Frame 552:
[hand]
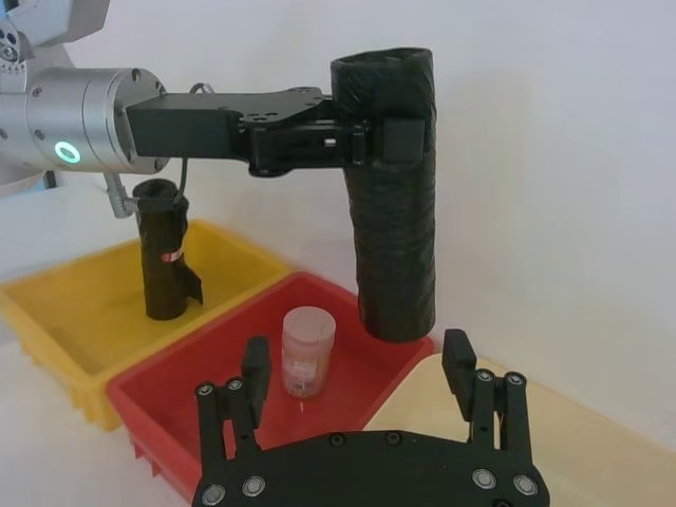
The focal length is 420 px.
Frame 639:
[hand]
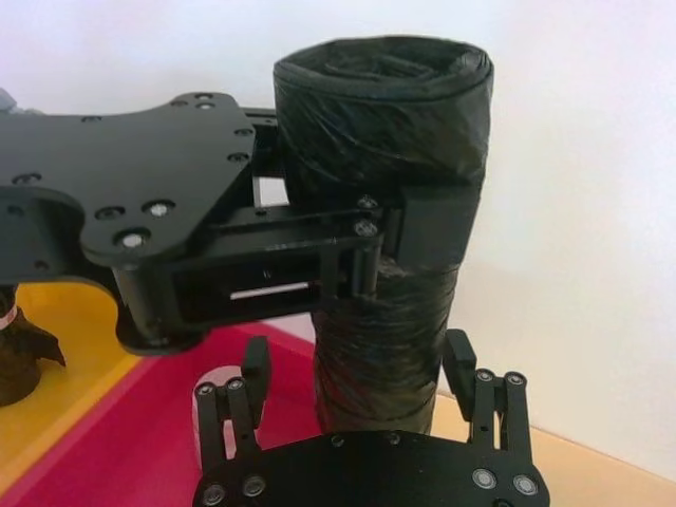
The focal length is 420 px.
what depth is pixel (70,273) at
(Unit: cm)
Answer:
9.2 centimeters.
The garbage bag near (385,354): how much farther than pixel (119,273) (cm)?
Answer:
4.6 centimeters.
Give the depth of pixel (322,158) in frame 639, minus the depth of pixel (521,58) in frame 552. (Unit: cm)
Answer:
-20.2 centimeters.
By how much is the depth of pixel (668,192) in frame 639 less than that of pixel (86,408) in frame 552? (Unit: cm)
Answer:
12.6 centimeters.
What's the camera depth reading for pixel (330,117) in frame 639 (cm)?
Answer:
8.3 centimeters.
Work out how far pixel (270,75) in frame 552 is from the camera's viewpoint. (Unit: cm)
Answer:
43.1 centimeters.
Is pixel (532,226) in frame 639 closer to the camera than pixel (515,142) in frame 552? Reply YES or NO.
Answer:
YES.
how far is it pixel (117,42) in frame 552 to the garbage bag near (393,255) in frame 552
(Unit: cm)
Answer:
55.8 centimeters.
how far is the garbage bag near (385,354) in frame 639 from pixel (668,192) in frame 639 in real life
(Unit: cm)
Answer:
20.3 centimeters.
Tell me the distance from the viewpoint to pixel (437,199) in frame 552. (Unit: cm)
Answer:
37.1 centimeters.
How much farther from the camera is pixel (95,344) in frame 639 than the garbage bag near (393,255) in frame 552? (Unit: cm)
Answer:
17.4 centimeters.
